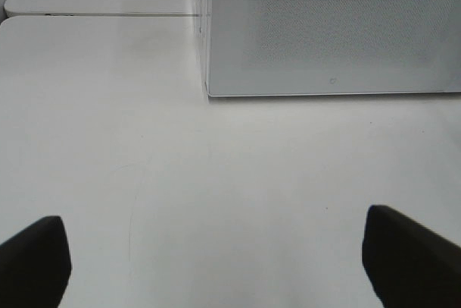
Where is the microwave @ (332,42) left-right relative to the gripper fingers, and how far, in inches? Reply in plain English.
The side offset from the fingertips to the microwave @ (332,42) works out to 6.0 inches right.
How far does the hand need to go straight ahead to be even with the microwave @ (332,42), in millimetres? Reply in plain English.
The approach-axis offset between the TCP and the microwave @ (332,42) is 394 millimetres.
